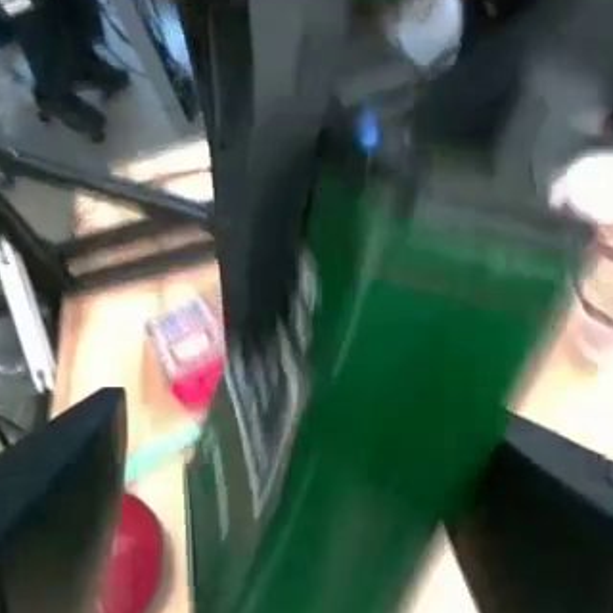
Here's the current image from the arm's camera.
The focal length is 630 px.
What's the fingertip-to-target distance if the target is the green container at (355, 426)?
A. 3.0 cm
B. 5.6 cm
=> A.
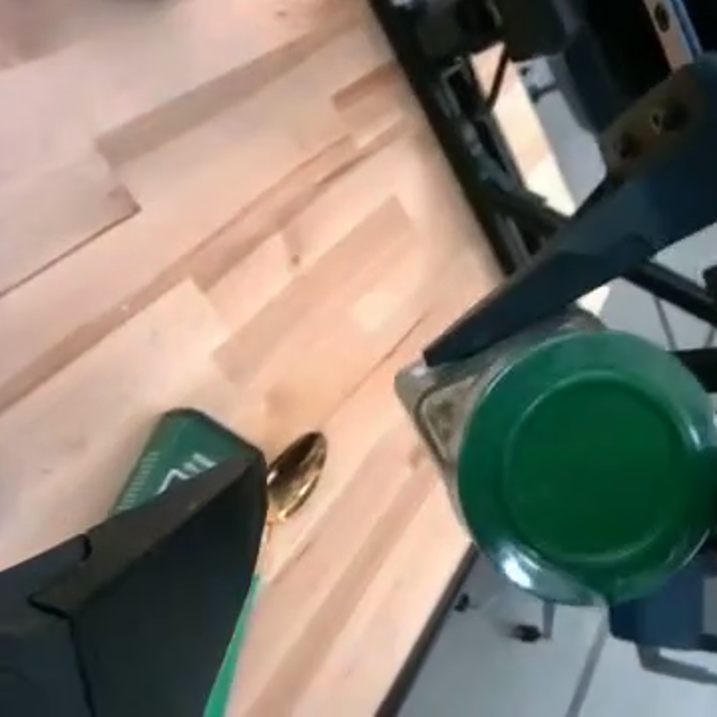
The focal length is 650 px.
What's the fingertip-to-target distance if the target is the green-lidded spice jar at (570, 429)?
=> 1.7 cm
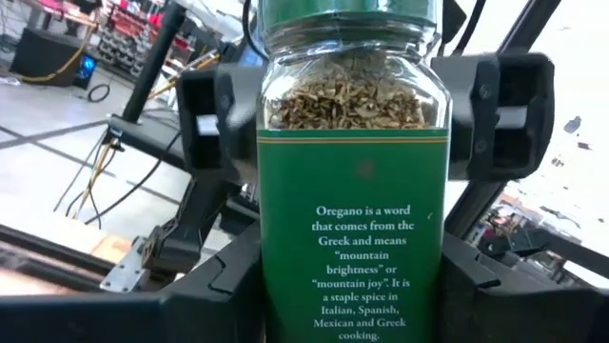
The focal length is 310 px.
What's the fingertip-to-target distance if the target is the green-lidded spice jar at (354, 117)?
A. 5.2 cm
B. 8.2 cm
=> A.
